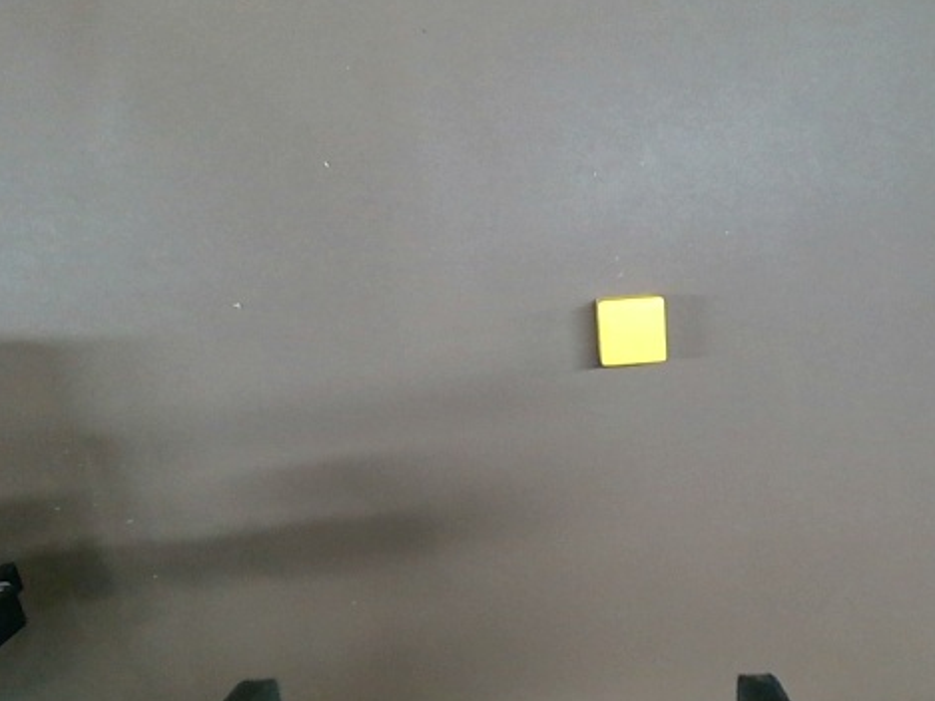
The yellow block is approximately 0.051 metres in width.
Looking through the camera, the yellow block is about 0.597 metres away.
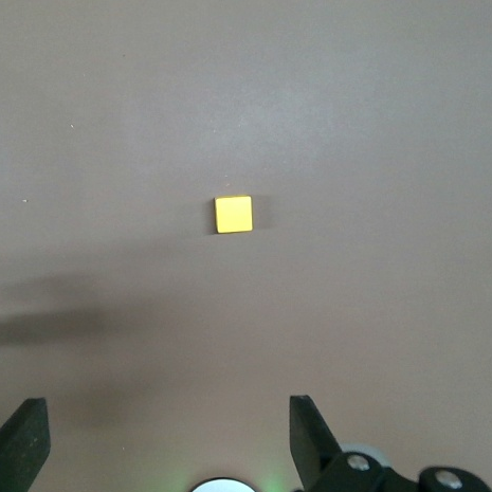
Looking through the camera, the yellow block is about 0.598 metres away.
